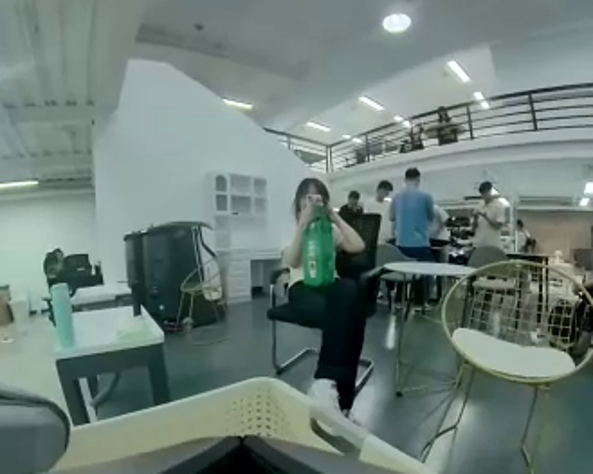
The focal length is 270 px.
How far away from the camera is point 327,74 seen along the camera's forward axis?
6.557 m

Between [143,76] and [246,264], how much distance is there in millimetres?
2940

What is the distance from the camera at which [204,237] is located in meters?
2.734

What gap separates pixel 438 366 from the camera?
1.571 metres

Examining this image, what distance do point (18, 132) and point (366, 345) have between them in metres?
4.845

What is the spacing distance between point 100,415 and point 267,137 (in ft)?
15.012

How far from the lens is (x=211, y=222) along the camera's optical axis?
3704mm

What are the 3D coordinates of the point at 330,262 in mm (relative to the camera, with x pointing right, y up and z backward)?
(158, -113, -1262)

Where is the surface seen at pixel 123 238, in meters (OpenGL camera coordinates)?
(-1.843, 0.053, -2.591)

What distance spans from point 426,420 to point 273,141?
4546mm

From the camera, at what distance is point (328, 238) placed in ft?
4.203

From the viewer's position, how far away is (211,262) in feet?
8.877

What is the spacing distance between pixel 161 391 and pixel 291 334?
5.114ft

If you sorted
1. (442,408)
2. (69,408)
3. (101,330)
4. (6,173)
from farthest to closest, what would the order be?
1. (6,173)
2. (442,408)
3. (101,330)
4. (69,408)

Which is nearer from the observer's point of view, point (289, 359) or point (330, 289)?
point (330, 289)

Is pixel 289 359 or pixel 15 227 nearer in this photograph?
pixel 289 359

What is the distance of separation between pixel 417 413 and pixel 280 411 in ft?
3.878

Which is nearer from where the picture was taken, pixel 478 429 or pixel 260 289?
pixel 478 429

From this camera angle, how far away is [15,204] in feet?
11.669

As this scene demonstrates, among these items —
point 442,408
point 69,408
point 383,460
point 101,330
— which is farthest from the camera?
point 442,408

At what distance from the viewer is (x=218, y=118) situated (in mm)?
4003

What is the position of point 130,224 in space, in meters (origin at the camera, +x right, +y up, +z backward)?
(-1.809, 0.211, -2.702)

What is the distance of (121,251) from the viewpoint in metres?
2.559
